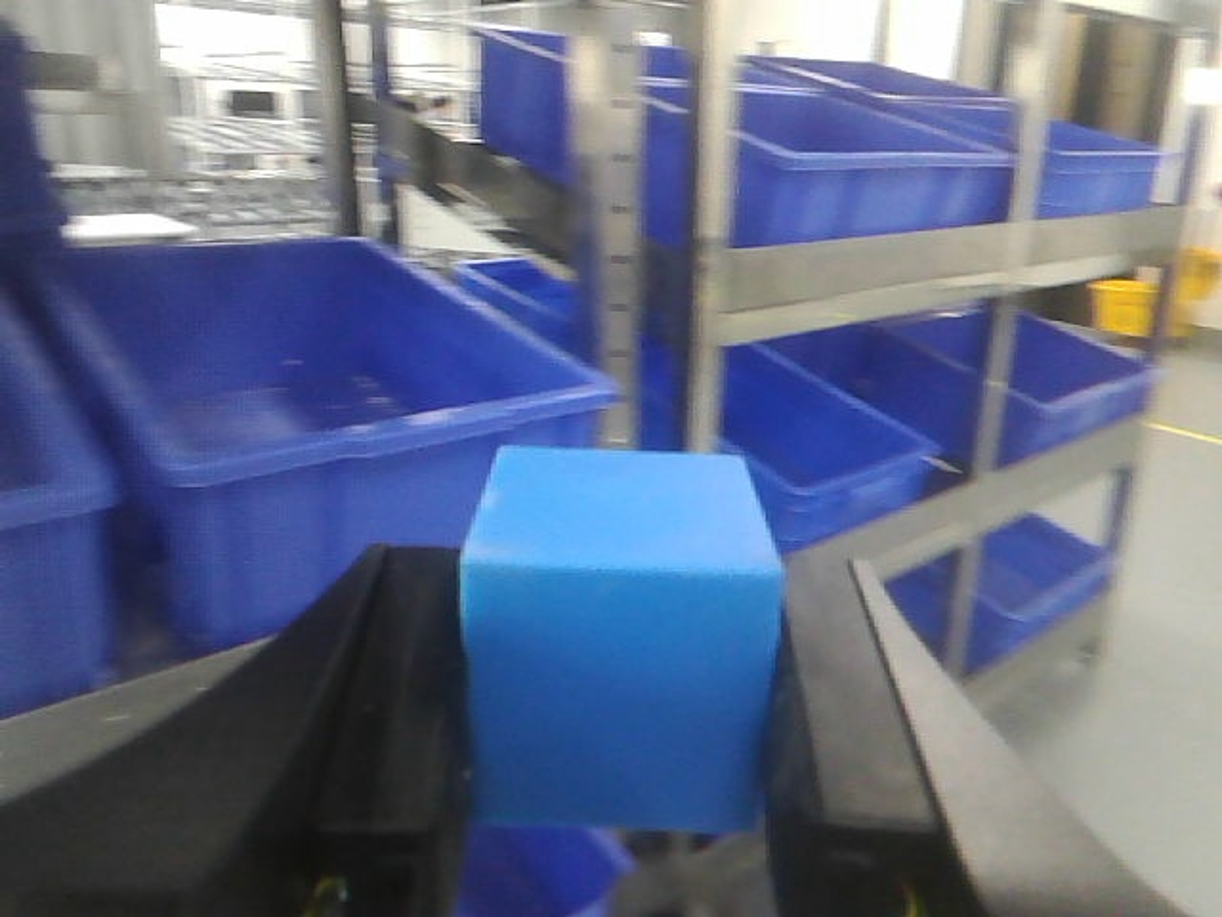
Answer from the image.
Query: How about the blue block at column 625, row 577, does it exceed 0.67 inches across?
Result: Yes.
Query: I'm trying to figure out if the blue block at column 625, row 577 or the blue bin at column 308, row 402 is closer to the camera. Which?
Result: The blue block.
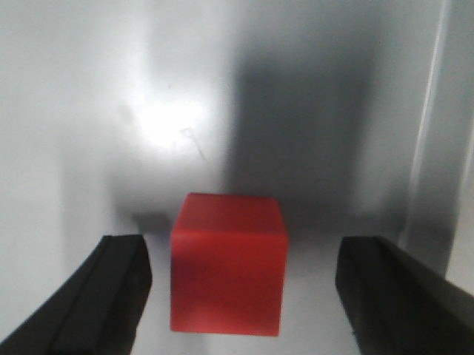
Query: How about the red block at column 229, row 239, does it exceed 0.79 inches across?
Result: Yes.
